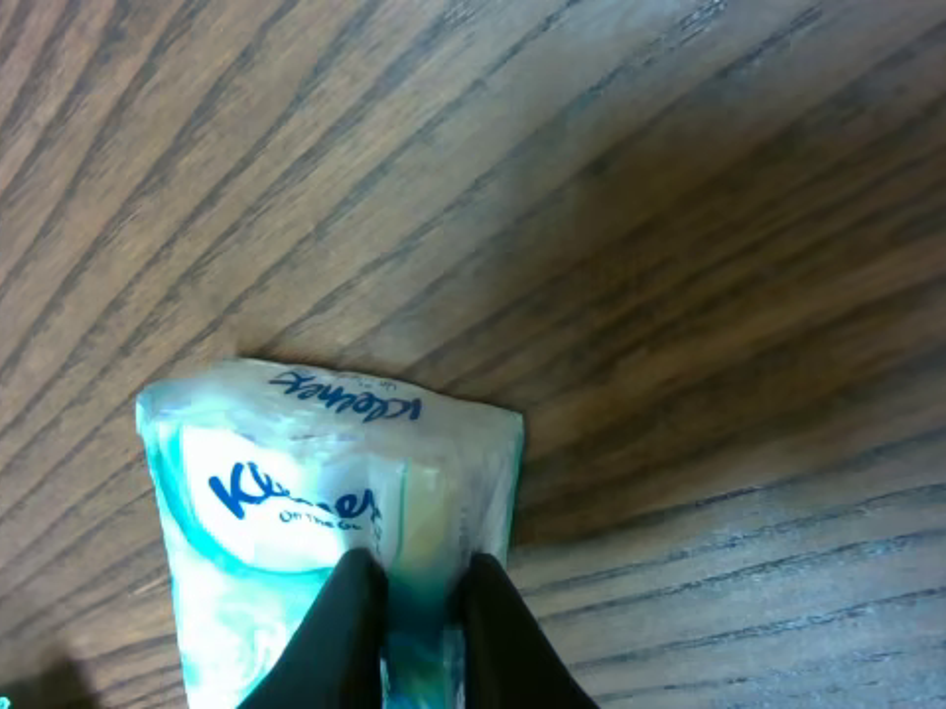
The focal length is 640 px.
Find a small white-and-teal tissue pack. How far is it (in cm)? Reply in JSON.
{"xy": [314, 461], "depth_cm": 8.3}
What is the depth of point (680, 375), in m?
0.086
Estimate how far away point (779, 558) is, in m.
0.089
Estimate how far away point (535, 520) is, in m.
0.101
